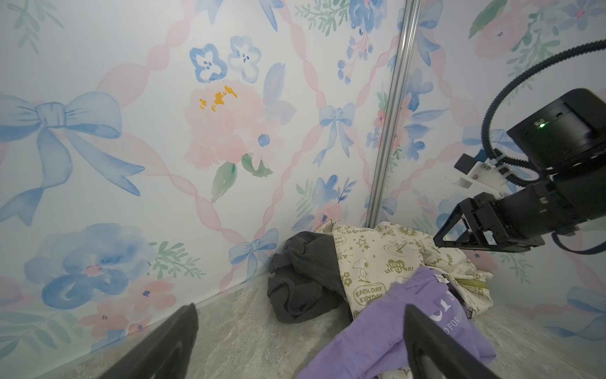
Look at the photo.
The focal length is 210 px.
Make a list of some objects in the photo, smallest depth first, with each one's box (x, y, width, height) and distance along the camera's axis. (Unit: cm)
- purple shirt: [297, 267, 199, 112], 35.3 cm
- dark gray cloth: [267, 232, 79, 91], 44.3 cm
- cream patterned cloth: [315, 221, 178, 158], 46.8 cm

